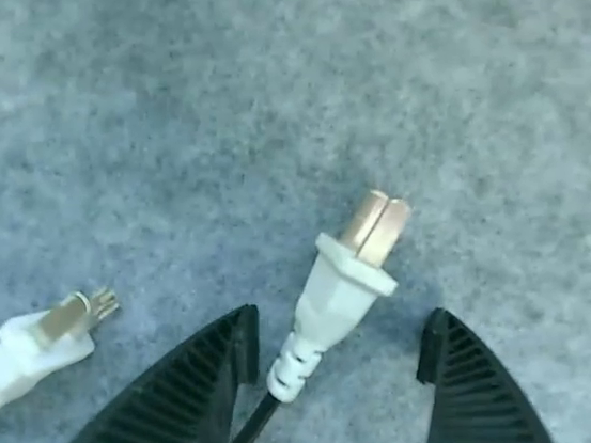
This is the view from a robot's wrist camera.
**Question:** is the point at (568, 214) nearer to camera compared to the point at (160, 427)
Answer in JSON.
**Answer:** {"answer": false}

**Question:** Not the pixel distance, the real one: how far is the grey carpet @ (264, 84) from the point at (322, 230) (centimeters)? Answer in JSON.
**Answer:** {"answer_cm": 4.4}

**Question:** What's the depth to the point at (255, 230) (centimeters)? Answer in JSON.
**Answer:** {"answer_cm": 13.5}

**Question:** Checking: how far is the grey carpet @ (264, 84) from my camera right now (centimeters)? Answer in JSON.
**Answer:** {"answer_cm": 13.7}

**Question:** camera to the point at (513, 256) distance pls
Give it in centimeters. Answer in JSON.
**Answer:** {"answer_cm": 12.7}

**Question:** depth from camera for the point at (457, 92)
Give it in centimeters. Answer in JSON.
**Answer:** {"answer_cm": 13.1}

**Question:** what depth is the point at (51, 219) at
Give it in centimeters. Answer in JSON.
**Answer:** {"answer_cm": 14.1}

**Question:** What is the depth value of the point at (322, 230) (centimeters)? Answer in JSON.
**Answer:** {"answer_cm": 13.3}

